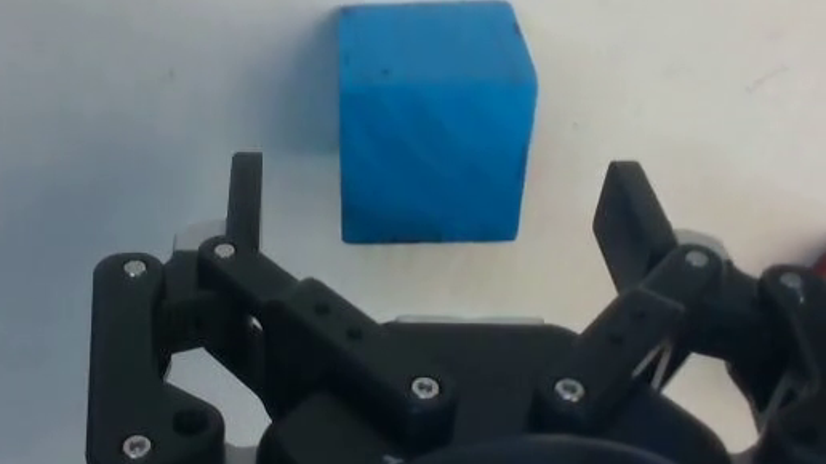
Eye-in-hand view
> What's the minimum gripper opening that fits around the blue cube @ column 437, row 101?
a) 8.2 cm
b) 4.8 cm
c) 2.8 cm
b
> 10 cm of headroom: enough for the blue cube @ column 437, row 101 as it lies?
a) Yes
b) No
a
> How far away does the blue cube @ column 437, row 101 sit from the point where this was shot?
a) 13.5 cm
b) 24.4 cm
b
